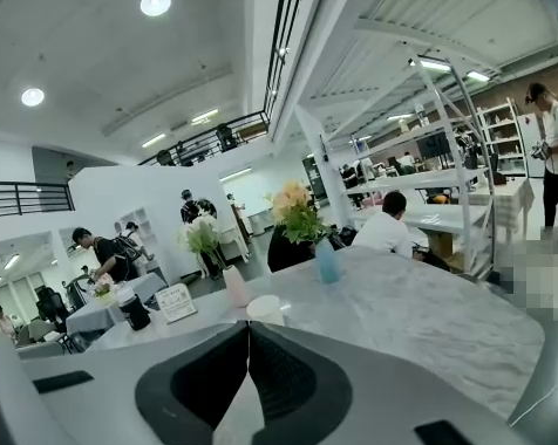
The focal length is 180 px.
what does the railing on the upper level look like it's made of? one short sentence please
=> it looks like it's made of black painted metal.
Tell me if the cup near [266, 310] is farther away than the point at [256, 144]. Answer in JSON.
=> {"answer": false}
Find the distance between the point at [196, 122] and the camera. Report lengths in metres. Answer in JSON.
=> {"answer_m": 5.49}
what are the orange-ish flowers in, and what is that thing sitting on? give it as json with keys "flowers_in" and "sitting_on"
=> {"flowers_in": "blue vase", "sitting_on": "marble-look table"}
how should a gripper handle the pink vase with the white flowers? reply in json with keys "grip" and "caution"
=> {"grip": "hold the body of the vase gently and keep it upright", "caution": "it may be breakable and top-heavy, so move slowly and don't crush the flowers"}
